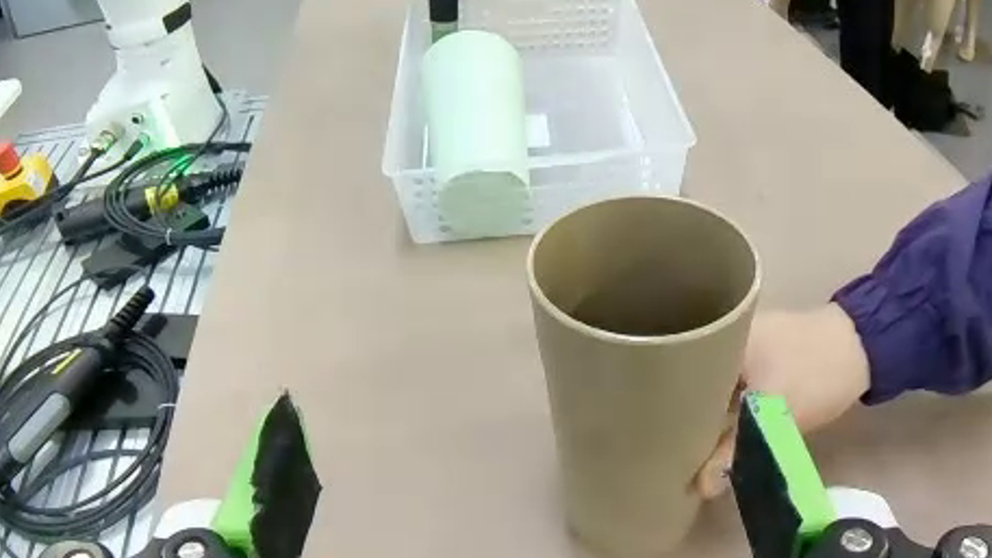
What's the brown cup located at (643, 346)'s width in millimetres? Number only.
74

